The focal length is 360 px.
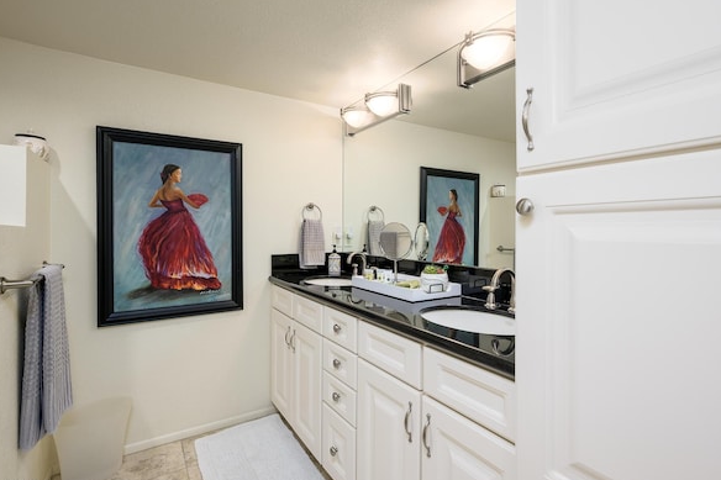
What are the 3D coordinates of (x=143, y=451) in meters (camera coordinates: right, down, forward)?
(-1.28, 1.25, 2.10)

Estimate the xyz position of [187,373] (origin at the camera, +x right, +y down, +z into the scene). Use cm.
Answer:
(-109, 84, 225)

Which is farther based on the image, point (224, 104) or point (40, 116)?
point (224, 104)

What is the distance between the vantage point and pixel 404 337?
49.1 inches

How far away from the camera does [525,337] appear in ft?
2.65

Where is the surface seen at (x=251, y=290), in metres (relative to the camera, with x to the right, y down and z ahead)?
(-0.75, 0.35, 2.46)

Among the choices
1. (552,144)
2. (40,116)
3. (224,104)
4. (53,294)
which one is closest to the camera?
(552,144)

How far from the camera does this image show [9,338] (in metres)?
1.32

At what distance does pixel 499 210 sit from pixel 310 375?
126cm

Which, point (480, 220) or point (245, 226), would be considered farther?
point (245, 226)

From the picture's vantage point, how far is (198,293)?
2.28 m

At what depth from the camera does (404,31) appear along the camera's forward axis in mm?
1750

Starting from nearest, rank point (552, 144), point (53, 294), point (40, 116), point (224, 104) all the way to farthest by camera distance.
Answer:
1. point (552, 144)
2. point (53, 294)
3. point (40, 116)
4. point (224, 104)

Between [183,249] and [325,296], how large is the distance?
3.46 feet

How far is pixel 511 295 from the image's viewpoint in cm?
152

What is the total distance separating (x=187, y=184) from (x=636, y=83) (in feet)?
7.26

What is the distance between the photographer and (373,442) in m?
1.39

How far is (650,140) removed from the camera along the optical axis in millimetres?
619

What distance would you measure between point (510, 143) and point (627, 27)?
987 millimetres

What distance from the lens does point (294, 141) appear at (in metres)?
2.62

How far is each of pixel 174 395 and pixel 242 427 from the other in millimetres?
478

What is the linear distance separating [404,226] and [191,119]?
4.85 feet

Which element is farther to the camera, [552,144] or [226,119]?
[226,119]
